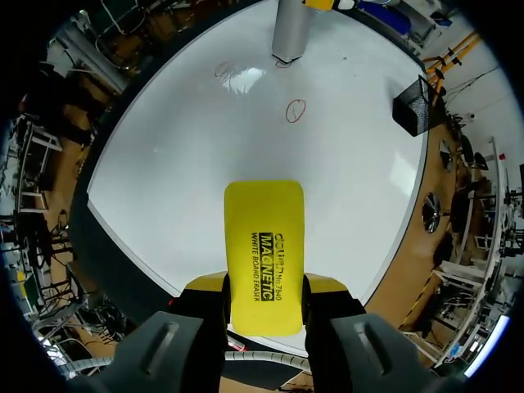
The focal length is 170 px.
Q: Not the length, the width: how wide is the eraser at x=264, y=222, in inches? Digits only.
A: 1.8
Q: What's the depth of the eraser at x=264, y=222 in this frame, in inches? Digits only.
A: 3.8
